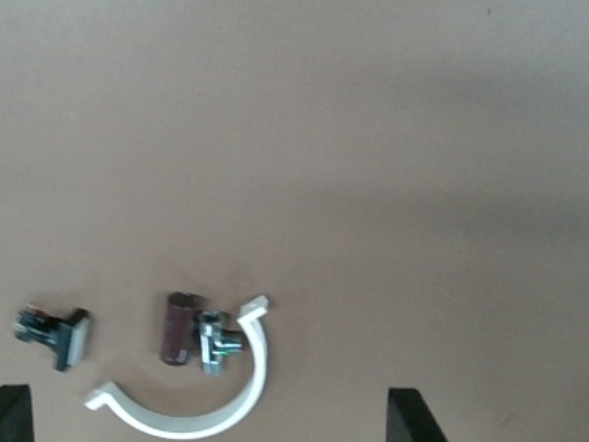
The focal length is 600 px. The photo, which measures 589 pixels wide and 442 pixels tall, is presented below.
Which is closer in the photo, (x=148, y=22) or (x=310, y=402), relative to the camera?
(x=148, y=22)

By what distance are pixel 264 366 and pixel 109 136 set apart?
249 millimetres

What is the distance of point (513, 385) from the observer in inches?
23.49

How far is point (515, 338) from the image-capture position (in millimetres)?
580

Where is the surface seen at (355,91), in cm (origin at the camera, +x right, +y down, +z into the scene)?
(4.9, -10.7, 49.8)

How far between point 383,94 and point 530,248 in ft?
0.63

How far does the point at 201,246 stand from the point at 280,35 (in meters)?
0.20

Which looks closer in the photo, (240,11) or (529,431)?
(240,11)

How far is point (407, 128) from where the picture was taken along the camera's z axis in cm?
51.0

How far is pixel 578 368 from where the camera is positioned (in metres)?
0.59

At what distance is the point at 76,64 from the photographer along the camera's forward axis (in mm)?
480

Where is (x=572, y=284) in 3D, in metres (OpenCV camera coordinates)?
(0.249, 0.056, 0.564)

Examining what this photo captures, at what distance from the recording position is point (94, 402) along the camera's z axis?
1.848 feet

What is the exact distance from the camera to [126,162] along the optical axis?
509 millimetres

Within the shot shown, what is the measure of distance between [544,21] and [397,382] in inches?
13.55

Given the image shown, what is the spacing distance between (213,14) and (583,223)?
36.5 centimetres

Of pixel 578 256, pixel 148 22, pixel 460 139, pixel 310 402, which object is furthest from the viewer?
pixel 310 402

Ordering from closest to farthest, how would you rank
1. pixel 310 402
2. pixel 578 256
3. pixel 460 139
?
pixel 460 139
pixel 578 256
pixel 310 402

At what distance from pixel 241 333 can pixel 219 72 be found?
237 mm

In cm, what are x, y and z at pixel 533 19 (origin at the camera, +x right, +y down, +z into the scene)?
(19.0, -16.1, 48.6)

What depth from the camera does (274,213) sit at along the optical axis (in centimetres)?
53.0

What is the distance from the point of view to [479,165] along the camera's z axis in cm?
52.4

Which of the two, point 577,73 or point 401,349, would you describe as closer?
point 577,73
